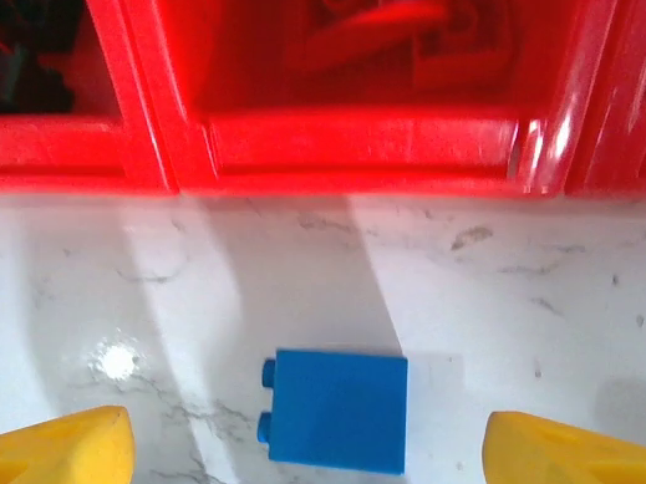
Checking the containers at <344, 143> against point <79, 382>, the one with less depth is the containers at <344, 143>.
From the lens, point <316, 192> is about 15.8 cm away.
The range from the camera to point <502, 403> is 16.2 cm.
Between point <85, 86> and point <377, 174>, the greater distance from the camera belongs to point <85, 86>.
